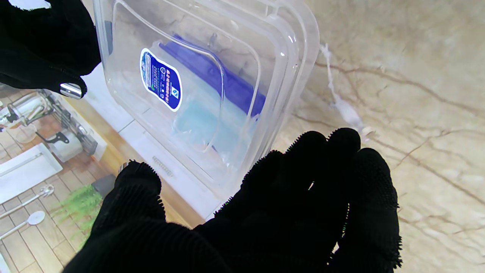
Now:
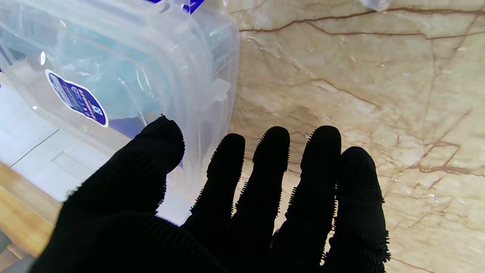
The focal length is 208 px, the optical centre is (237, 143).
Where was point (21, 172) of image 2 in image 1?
[125, 138]
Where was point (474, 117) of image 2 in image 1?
[409, 197]
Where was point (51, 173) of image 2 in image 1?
[144, 142]
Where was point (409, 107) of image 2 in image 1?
hidden
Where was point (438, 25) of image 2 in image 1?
[390, 152]
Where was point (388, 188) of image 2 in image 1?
hidden
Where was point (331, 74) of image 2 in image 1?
hidden
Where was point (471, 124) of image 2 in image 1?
[407, 200]
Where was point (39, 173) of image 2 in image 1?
[136, 140]
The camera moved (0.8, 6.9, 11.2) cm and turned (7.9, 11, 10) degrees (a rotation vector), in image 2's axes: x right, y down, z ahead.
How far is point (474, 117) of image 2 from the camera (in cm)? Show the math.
Same point in image 1: (409, 197)
Lens distortion: too large to triangulate
Depth ≈ 10.9 cm
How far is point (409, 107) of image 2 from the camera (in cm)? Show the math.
Same point in image 1: hidden, so can't triangulate
Depth ≈ 12.1 cm
